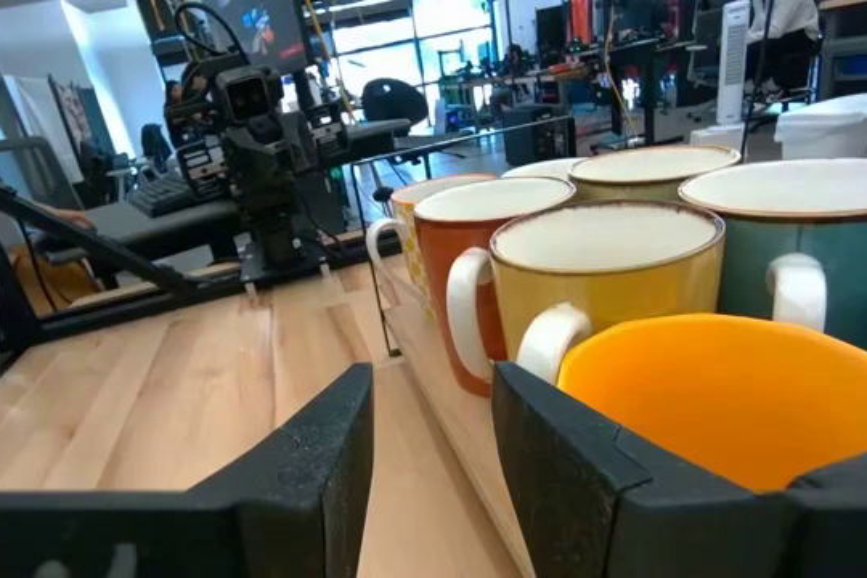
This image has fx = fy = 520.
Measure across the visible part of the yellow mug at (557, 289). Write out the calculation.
True size ≈ 13.1 cm
Edge pixels: (451, 336), (720, 218)
Size in the image = √((720 − 451)² + (336 − 218)²) = 294 px
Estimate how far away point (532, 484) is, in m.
0.08
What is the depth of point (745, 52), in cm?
381.1
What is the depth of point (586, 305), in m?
0.20
